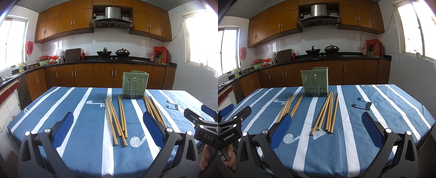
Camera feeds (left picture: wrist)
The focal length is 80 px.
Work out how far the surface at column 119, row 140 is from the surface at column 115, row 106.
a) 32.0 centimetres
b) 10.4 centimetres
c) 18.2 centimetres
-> c
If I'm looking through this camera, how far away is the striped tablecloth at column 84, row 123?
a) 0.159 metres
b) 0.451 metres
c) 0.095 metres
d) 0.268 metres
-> d
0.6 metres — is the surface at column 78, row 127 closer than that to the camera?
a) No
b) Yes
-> b
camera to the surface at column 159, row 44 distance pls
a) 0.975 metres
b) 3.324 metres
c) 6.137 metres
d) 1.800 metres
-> d
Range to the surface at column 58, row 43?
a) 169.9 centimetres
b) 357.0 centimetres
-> a
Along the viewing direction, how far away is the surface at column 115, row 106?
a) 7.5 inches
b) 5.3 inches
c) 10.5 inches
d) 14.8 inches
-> d
